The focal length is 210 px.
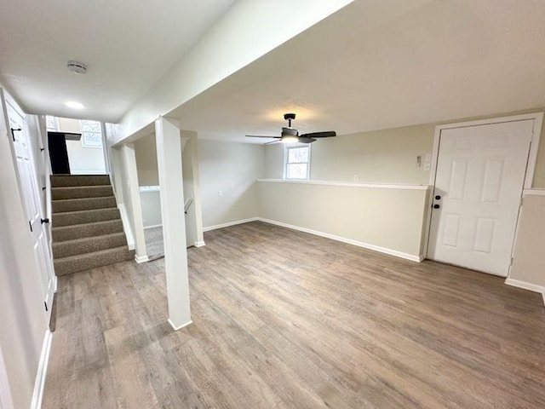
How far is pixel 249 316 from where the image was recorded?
2.32m

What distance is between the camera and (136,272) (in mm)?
3336

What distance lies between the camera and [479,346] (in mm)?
1922

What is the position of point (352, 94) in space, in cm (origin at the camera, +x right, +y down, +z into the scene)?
(86, -117, 229)

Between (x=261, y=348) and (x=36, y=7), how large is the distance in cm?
265

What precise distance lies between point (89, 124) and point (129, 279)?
6.89m

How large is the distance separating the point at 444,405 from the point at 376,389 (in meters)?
0.42

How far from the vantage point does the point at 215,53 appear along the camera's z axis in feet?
4.11

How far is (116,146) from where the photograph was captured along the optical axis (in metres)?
3.88

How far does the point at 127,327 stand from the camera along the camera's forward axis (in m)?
2.17

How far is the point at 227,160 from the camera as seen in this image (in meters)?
5.72

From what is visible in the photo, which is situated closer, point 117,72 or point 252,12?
point 252,12

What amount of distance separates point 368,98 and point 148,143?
395 centimetres

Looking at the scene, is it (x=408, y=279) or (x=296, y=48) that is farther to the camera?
(x=408, y=279)

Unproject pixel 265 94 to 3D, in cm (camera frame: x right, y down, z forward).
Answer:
(-8, -118, 231)

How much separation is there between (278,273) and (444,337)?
78.6 inches

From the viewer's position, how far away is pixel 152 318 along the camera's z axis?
7.55 feet

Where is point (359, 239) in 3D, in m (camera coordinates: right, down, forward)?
(1.78, 0.70, 4.38)

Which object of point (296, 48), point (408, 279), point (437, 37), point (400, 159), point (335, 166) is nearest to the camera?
point (296, 48)

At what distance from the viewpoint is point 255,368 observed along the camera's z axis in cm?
171

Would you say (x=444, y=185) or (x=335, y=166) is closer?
(x=444, y=185)

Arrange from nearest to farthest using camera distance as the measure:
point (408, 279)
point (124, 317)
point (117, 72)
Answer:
point (117, 72) → point (124, 317) → point (408, 279)

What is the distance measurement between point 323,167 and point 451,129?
2418 millimetres
